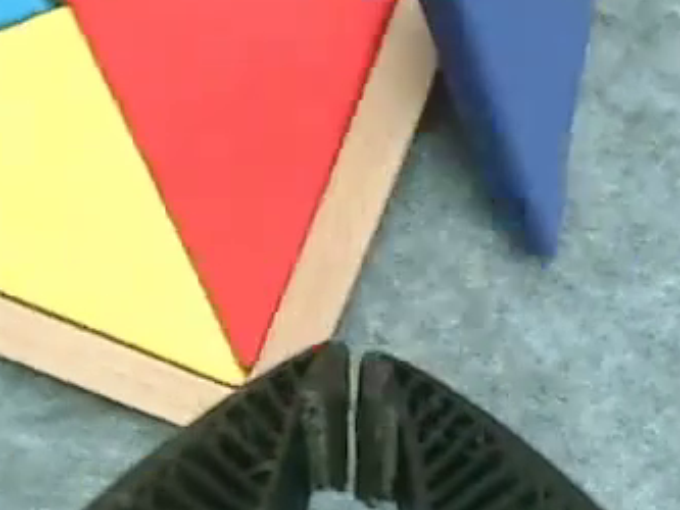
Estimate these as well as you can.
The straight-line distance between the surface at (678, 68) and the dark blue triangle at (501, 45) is 4.2 centimeters.
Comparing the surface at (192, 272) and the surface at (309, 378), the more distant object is the surface at (192, 272).
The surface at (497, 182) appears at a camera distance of 14.5 centimeters.
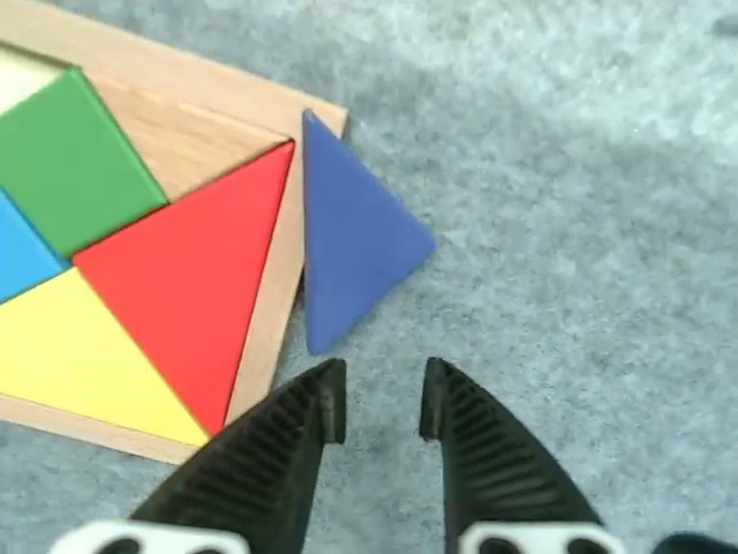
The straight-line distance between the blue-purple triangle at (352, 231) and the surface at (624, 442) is 11.4 centimeters.
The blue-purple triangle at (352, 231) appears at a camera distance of 12.8 centimeters.
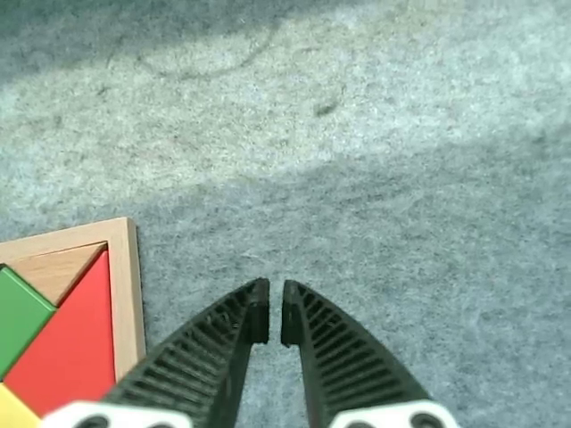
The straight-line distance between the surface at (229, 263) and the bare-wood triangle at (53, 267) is 7.7 centimeters.
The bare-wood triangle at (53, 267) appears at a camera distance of 17.9 centimeters.
